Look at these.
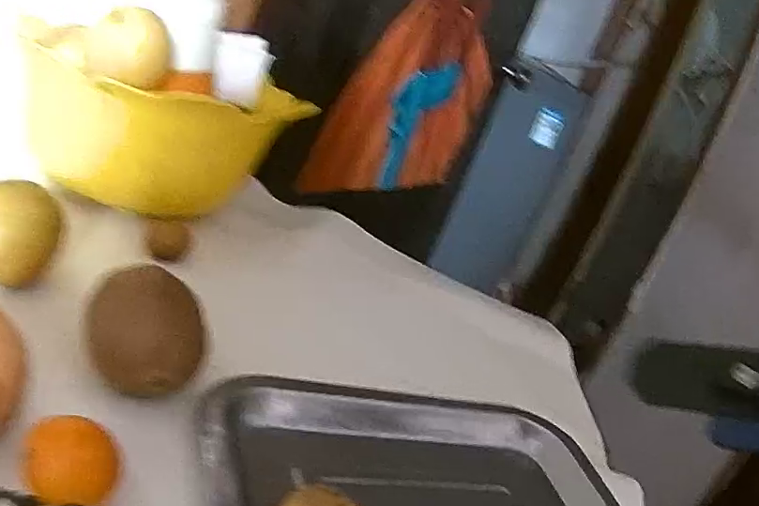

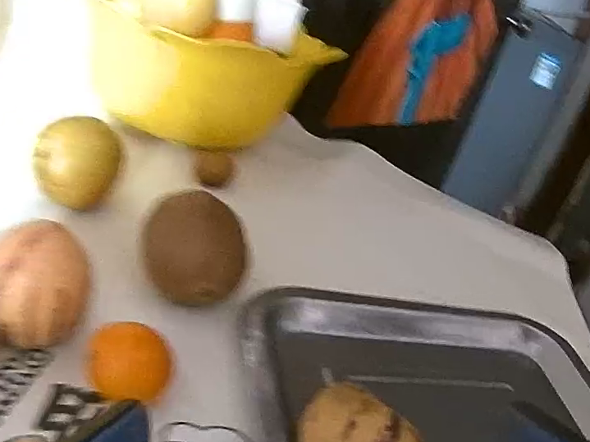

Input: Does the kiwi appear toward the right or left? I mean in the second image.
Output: Left
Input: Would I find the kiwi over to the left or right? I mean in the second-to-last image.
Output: Left
